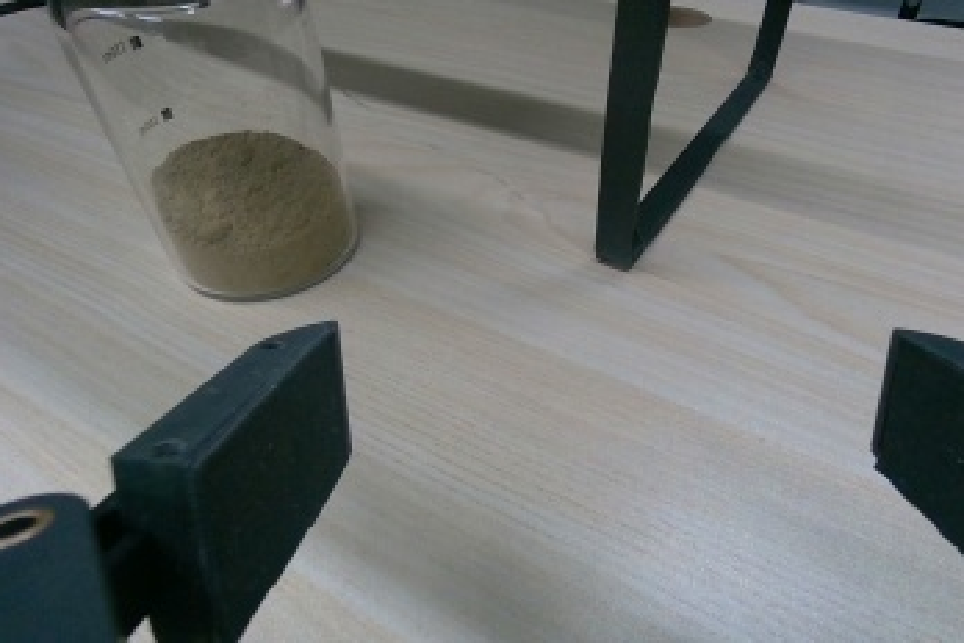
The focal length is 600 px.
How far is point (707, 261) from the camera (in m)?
0.120
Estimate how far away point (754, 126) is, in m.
0.169
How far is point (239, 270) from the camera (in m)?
0.102
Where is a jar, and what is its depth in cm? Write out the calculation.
Location: (192, 51)
Edge pixels: (117, 150), (327, 87)
Size in the image = sqrt((327 - 117)^2 + (150 - 87)^2) = 219 px
Actual size: about 3.2 cm
Depth = focal length * actual size / size in the image = 600 * 3.2 / 219 = 8.8 cm
